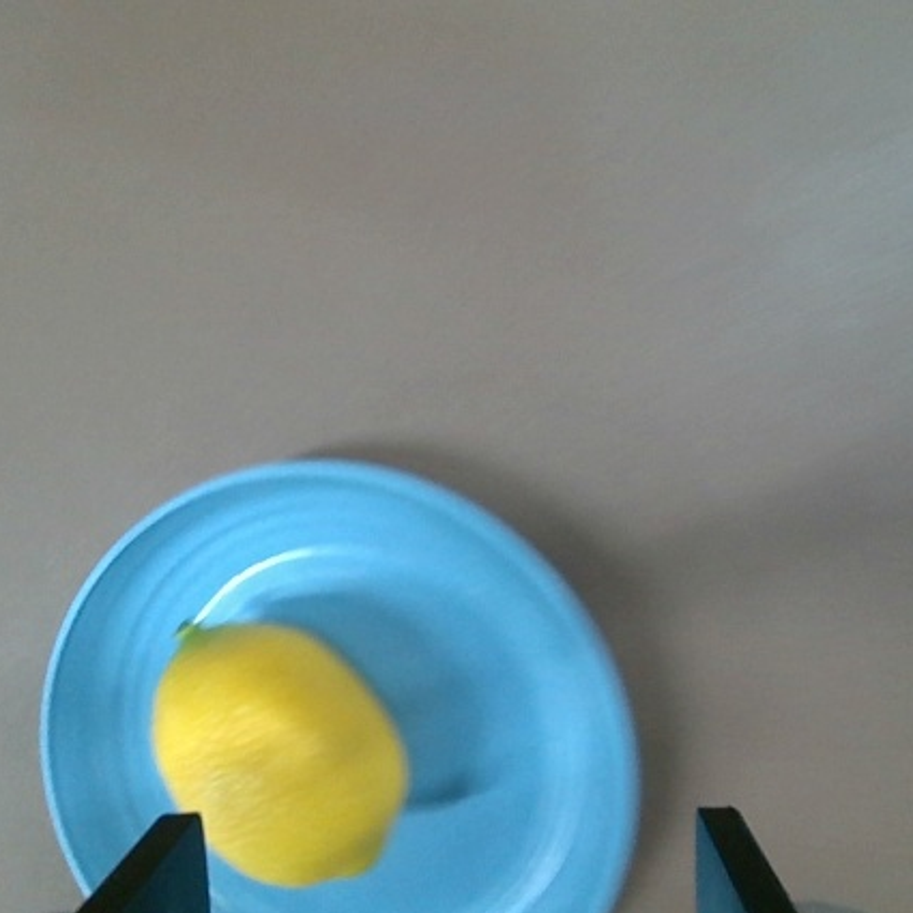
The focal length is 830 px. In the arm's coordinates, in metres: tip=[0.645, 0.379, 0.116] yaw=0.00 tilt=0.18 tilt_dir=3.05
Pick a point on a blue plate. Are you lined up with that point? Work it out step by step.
Blue plate: pixel (490, 890)
Spot straight below the gripper: (526, 680)
Gap right in the picture ≈ -0.013 m
Gap up in the picture ≈ -0.073 m
Picture right, in the arm's axes = (cos(yaw), sin(yaw)) = (cos(0.00), sin(0.00)) = (1.000, 0.000)
Picture up, in the arm's axes = (-sin(yaw), cos(yaw)) = (0.000, 1.000)
Move = gap right × picture right + gap up × picture up = -0.013 × (1.000, 0.000) + (-0.073) × (0.000, 1.000) = (-0.013, -0.073) m
Goal = tip + move = (0.645, 0.379) + (-0.013, -0.073) = (0.632, 0.306) m
Distance to move = √((-0.013)² + (-0.073)²) = 0.074 m
Lined up (within 0.02 m)? 0.074 ≥ 0.02, so no
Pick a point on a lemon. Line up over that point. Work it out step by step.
Lemon: pixel (276, 742)
Spot straight below the gripper: (526, 680)
Gap right in the picture ≈ -0.062 m
Gap up in the picture ≈ -0.007 m
Picture right, in the arm's axes = (cos(yaw), sin(yaw)) = (cos(0.00), sin(0.00)) = (1.000, 0.000)
Picture up, in the arm's axes = (-sin(yaw), cos(yaw)) = (0.000, 1.000)
Move = gap right × picture right + gap up × picture up = -0.062 × (1.000, 0.000) + (-0.007) × (0.000, 1.000) = (-0.062, -0.007) m
Goal = tip + move = (0.645, 0.379) + (-0.062, -0.007) = (0.583, 0.372) m
Distance to move = √((-0.062)² + (-0.007)²) = 0.062 m
Already lined up (within 0.02 m)? 0.062 ≥ 0.02, so no
